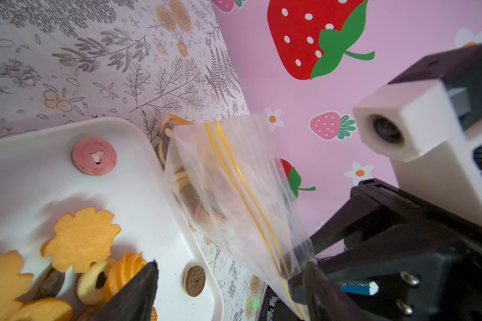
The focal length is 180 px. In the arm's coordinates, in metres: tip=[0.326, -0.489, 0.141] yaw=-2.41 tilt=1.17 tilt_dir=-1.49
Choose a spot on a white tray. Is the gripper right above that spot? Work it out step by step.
White tray: at (34, 185)
Spot straight below the gripper: (131, 256)
Error right in the picture ≈ -0.068 m
Error up in the picture ≈ 0.046 m
Picture right, in the arm's axes = (cos(yaw), sin(yaw)) = (cos(-2.41), sin(-2.41)) = (-0.744, -0.668)
Picture up, in the arm's axes = (-sin(yaw), cos(yaw)) = (0.668, -0.744)
Move = error right × picture right + error up × picture up = -0.068 × (-0.744, -0.668) + 0.046 × (0.668, -0.744) = (0.081, 0.011) m
Target = tip + move = (0.326, -0.489) + (0.081, 0.011) = (0.407, -0.478) m
Distance to move = √(0.081² + 0.011²) = 0.082 m
Lined up (within 0.02 m)? 0.082 ≥ 0.02, so no
